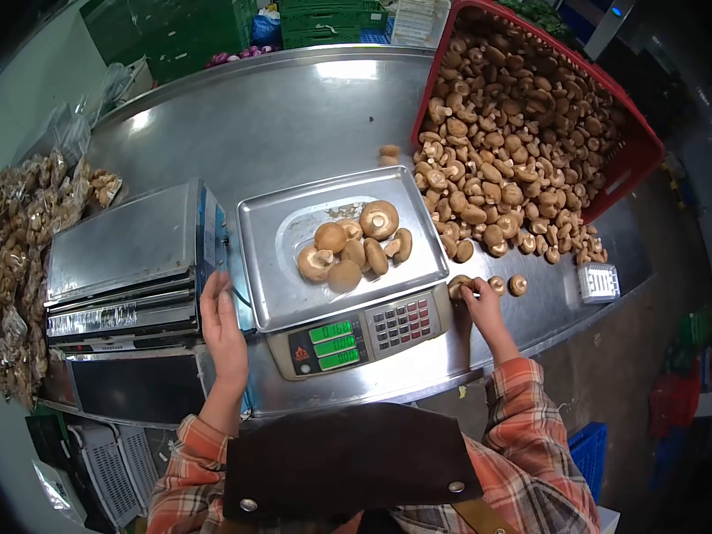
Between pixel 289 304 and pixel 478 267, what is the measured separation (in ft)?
1.357

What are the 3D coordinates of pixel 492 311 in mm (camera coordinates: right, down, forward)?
(245, 81, 445)

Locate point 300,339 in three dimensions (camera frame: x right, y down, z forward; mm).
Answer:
(-95, 123, 448)

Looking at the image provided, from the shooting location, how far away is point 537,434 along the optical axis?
0.233 meters

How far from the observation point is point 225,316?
0.987 feet

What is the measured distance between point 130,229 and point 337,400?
51.0 centimetres

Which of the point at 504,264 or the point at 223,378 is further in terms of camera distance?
the point at 504,264

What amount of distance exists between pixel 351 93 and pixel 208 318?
74.0 centimetres

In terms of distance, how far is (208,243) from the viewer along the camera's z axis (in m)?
0.426

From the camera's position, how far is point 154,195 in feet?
1.286

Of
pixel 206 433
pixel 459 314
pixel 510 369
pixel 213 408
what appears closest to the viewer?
pixel 206 433

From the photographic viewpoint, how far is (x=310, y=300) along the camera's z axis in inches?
16.63

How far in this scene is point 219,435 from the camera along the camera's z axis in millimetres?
257

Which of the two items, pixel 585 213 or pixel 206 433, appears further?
pixel 585 213

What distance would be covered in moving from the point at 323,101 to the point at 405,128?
25.5 centimetres

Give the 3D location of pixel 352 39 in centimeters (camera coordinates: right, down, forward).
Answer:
(-3.1, -167.0, 149.9)

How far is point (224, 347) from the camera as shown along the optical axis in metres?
0.287

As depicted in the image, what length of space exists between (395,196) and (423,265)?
0.449 ft

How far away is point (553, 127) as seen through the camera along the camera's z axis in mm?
508

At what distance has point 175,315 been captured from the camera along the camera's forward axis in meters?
0.340

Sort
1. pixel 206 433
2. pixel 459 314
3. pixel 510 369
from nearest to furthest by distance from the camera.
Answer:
pixel 206 433, pixel 510 369, pixel 459 314

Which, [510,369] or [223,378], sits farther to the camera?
[510,369]

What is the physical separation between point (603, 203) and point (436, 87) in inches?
22.12
